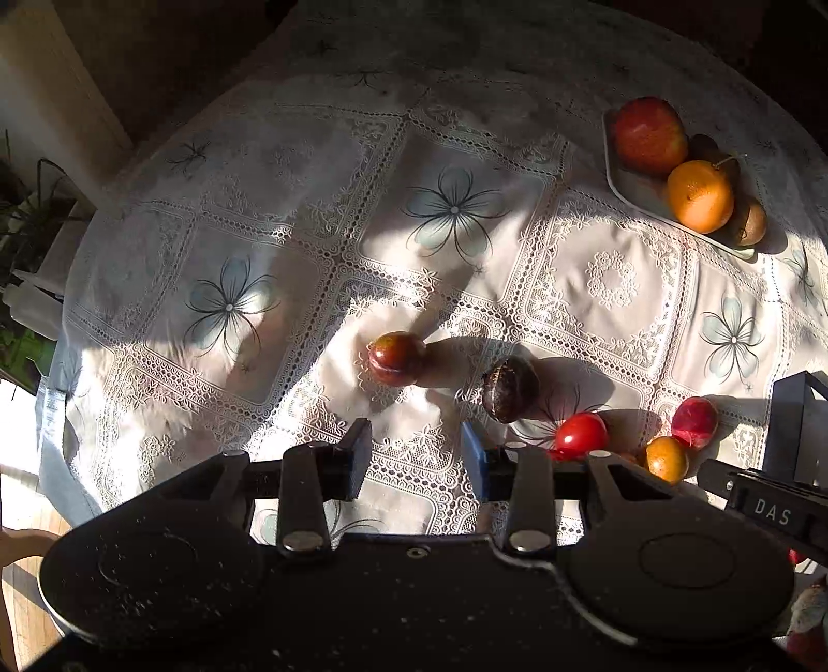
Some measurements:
Accounting for perspective, the smaller of the red fruit seen at (648, 132) and the dark glossy fruit seen at (398, 353) is the dark glossy fruit.
Left/right direction to push the tray seen at (642, 192) to the dark glossy fruit seen at (398, 353): left.
Which way the dark glossy fruit seen at (398, 353) moves to reach the small orange fruit seen at (699, 194), left or right in the image: right.
The horizontal direction the dark glossy fruit seen at (398, 353) must move in the image to reach the red fruit seen at (648, 132) is right.
Considering only the image's vertical axis, the way the small orange fruit seen at (699, 194) lies from the dark glossy fruit seen at (398, 353) is up.
The dark glossy fruit seen at (398, 353) is the target; the vertical direction the red fruit seen at (648, 132) needs to travel in the image is down.
In this shot, the vertical image direction of the tray seen at (642, 192) with respect to the dark glossy fruit seen at (398, 353) is up.
